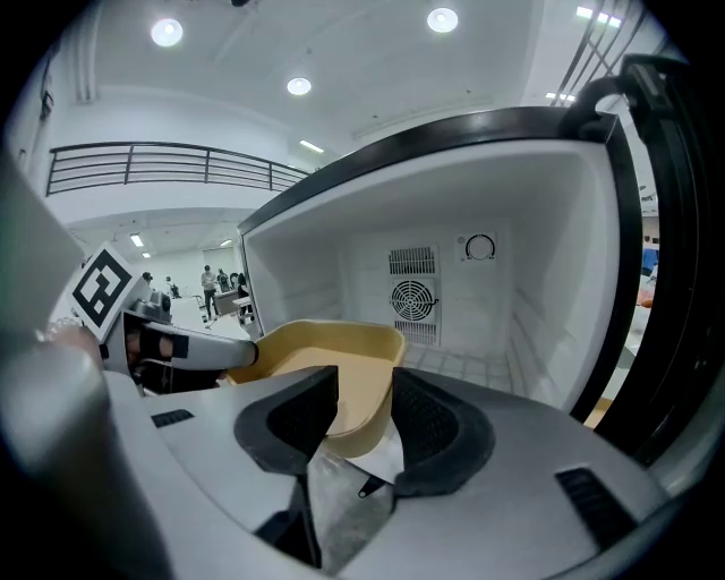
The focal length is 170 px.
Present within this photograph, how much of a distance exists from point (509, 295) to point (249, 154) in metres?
4.754

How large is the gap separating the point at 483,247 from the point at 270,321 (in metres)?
0.370

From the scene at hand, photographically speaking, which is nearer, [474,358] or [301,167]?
[474,358]

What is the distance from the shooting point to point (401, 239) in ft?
1.021

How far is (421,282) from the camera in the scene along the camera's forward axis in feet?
0.987

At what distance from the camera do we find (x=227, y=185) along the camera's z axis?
8.481 ft

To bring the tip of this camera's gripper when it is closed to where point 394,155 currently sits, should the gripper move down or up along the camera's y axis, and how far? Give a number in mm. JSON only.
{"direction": "up", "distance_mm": 134}

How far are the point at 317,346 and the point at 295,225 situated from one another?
14.6 cm

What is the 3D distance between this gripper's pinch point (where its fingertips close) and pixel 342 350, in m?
0.066

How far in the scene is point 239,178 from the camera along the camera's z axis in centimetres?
277.7

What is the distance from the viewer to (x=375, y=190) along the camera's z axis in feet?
0.377

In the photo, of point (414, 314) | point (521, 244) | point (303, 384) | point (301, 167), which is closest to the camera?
point (303, 384)

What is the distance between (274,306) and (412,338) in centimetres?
27.6

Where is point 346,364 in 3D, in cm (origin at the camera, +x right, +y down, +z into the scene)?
(-1.6, 7.3, 15.4)

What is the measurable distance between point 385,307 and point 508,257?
0.247 m

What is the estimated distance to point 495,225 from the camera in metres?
0.216

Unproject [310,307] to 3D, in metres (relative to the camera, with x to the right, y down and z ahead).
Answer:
(-0.106, 0.042, 0.341)

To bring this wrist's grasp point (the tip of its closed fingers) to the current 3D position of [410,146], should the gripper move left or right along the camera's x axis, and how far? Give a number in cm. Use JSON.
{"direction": "right", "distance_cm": 3.5}

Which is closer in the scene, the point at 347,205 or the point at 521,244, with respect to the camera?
the point at 347,205

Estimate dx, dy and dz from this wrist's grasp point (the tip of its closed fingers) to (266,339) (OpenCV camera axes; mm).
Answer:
(-97, 4, 62)

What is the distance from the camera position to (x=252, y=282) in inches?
9.76

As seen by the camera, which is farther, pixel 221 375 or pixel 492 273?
pixel 492 273

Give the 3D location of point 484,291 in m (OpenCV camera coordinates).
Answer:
(0.200, 0.008, 0.250)

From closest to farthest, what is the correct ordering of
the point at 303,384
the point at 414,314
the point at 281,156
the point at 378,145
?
the point at 303,384, the point at 378,145, the point at 414,314, the point at 281,156

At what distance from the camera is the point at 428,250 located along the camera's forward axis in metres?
0.289

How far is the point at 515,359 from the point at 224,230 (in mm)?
5415

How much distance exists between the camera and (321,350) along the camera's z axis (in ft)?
0.595
